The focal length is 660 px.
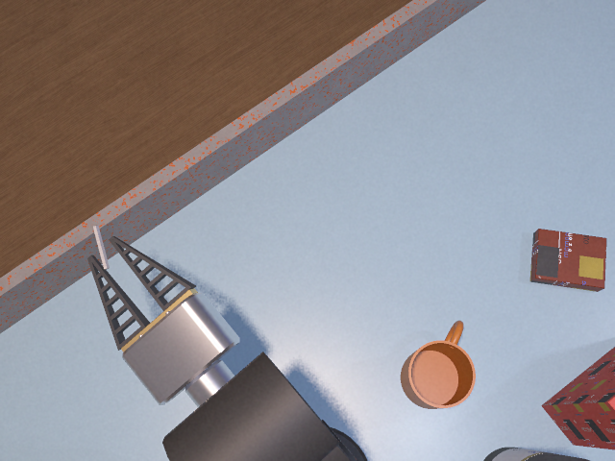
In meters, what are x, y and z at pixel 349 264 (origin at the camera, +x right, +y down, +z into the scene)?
(0.058, 0.047, 0.919)

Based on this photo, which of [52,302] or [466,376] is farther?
[52,302]

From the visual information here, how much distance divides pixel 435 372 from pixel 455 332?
0.09 metres

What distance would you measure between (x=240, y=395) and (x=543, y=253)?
513 mm

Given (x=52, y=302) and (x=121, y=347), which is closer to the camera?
(x=121, y=347)

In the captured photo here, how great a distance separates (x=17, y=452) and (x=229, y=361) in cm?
29.7

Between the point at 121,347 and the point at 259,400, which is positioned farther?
the point at 121,347

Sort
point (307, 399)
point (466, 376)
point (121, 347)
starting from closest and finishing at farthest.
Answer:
point (121, 347) → point (466, 376) → point (307, 399)

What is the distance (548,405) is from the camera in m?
0.83

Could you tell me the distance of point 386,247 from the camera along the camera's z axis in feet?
3.03

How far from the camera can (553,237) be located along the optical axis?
0.89 meters

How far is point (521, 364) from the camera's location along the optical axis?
2.868 ft

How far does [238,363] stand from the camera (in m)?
0.89

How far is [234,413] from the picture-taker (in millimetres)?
541

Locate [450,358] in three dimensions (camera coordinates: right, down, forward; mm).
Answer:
(188, 169, 871)

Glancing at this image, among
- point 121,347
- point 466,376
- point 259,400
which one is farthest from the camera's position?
point 466,376

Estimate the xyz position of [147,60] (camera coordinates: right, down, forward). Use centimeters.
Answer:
(-41.2, -43.9, 170.7)

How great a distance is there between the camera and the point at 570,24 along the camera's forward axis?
1008mm

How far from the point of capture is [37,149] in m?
1.65

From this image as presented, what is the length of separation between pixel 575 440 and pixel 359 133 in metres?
0.50

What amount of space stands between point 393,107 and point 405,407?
43.0 cm

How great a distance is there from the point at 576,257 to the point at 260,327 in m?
0.43

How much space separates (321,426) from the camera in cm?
54.0
